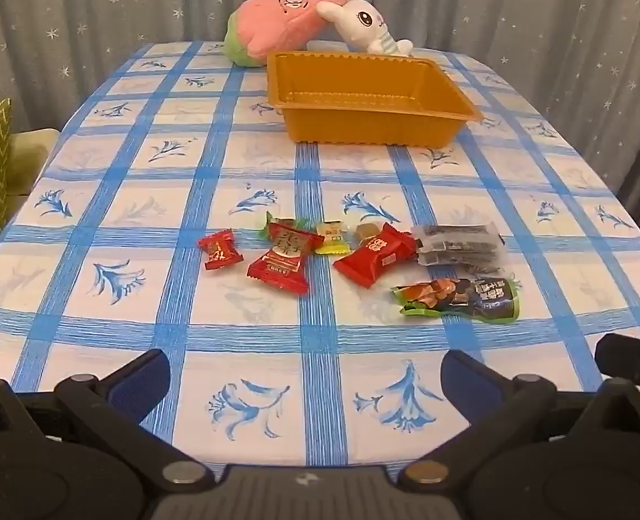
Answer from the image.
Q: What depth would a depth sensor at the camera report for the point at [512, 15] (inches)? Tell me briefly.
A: Close to 32.9in.
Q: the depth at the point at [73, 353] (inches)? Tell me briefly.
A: It's 10.9in away.
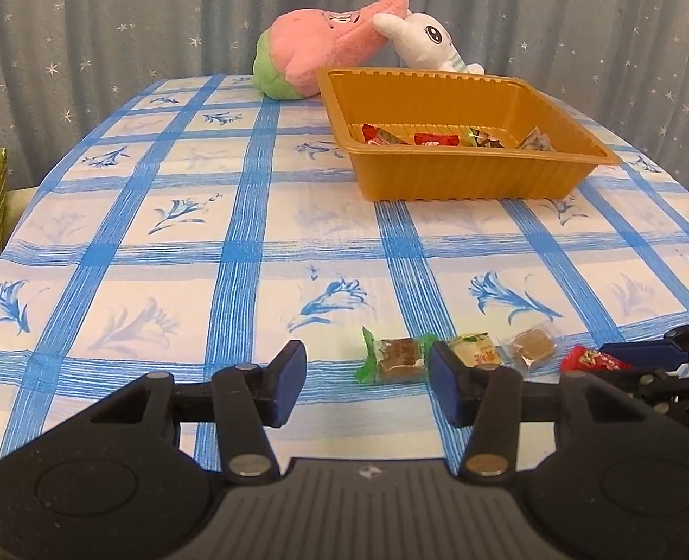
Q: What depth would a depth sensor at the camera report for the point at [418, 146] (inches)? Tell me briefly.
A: Close to 10.9in.
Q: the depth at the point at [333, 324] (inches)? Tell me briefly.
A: It's 9.1in away.
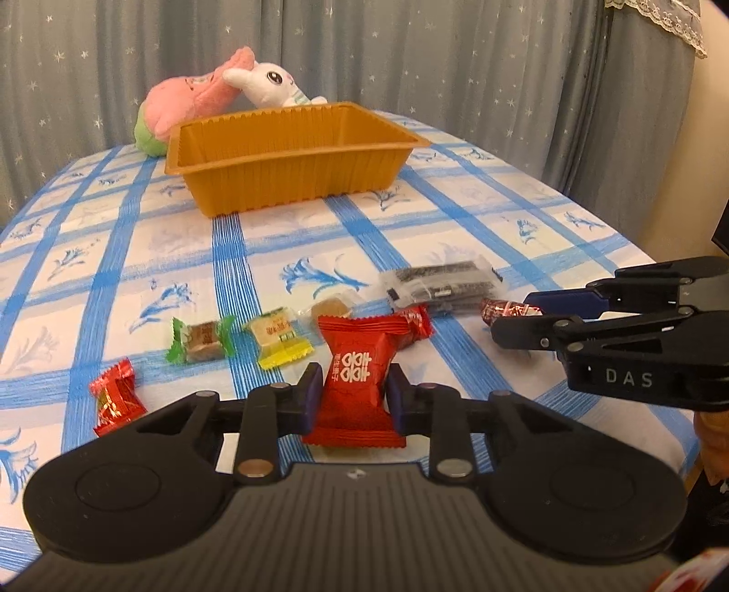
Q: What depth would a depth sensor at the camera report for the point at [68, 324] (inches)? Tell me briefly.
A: Close to 7.4in.
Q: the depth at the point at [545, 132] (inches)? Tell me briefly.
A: It's 39.2in away.
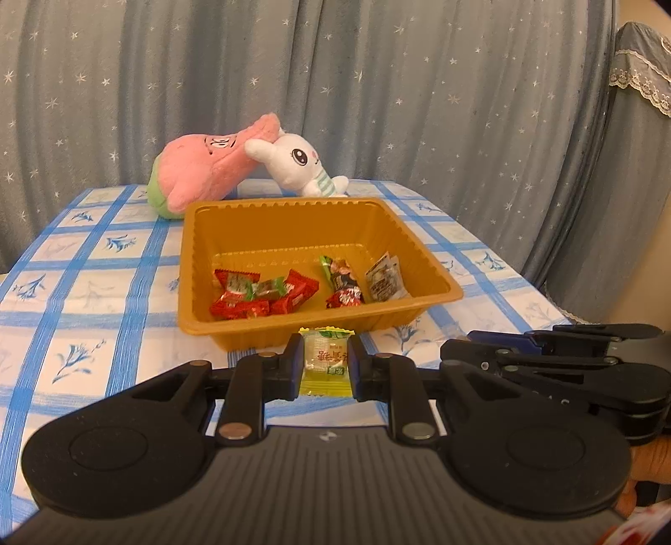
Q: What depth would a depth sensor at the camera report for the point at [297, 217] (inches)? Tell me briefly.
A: Close to 15.9in.
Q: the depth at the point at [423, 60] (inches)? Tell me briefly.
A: It's 25.9in away.
